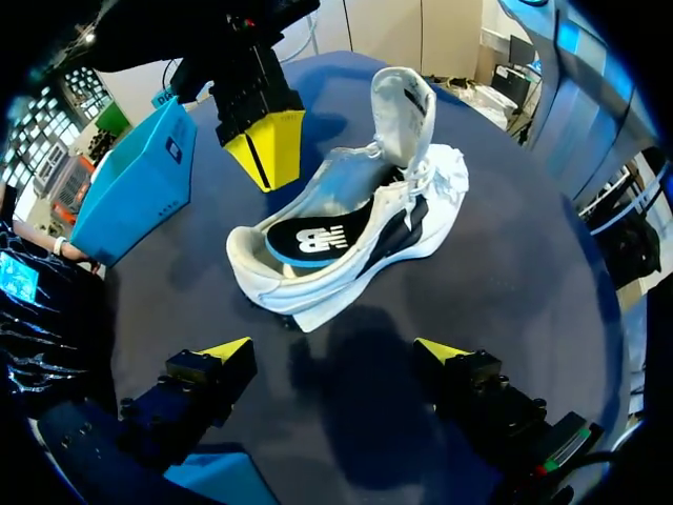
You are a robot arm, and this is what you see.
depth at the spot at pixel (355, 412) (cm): 18
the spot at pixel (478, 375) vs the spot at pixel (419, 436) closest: spot at pixel (478, 375)
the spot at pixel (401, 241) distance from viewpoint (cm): 19
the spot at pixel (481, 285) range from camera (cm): 21
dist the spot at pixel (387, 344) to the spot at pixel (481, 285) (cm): 13
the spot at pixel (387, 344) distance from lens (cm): 21
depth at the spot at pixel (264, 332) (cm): 23
